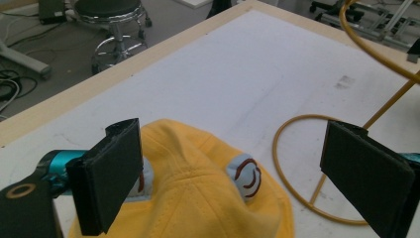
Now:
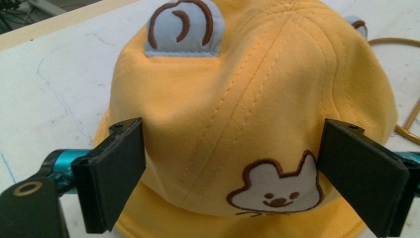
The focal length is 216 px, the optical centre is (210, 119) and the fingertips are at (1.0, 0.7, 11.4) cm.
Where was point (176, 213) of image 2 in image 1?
out of view
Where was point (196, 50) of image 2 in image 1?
[134, 195]
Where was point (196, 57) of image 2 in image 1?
[134, 201]
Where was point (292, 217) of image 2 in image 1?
out of view
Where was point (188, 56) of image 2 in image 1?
[129, 201]
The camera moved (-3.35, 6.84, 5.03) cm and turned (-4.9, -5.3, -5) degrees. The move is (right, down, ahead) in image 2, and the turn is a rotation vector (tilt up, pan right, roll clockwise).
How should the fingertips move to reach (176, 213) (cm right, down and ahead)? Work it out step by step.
Same point in image 1: out of view, so can't triangulate
Depth ≈ 12.5 cm
Right of the camera = (x - centre x) · depth / focal length = (176 - 210) · 12.5 / 216 = -2.0 cm
Down from the camera = (y - centre y) · depth / focal length = (213 - 119) · 12.5 / 216 = 5.4 cm
From the fingertips = (right, down, depth) - fingertips = (-2.0, 5.4, 12.5) - (1.0, 0.7, 11.4) = (-3.0, 4.7, 1.1) cm
Is that point where the fingertips would close? no
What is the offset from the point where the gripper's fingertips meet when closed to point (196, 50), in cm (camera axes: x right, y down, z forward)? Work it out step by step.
Same point in image 1: (134, 195)
Lens distortion: small
Without the rotation = (134, 195) rotated by (4.9, 5.3, 5) degrees = (152, 167)
Shift in y = 167 - 50 = 117 px
Pixels from centre = 167 - 119 = 48 px
Depth = (focal length · move down - pixels from centre · move ahead) / shift = (216 · 6.84 - 48 · 5.03) / 117 = (1477.44 - 241.44) / 117 = 1236 / 117 = 10.6 cm
Right of the camera = (x - centre x) · depth / focal length = (196 - 210) · 10.6 / 216 = -0.7 cm
Down from the camera = (y - centre y) · depth / focal length = (50 - 119) · 10.6 / 216 = -3.4 cm
From the fingertips = (right, down, depth) - fingertips = (-0.7, -3.4, 10.6) - (1.0, 0.7, 11.4) = (-1.7, -4.1, -0.8) cm
Is that point where the fingertips would close? no
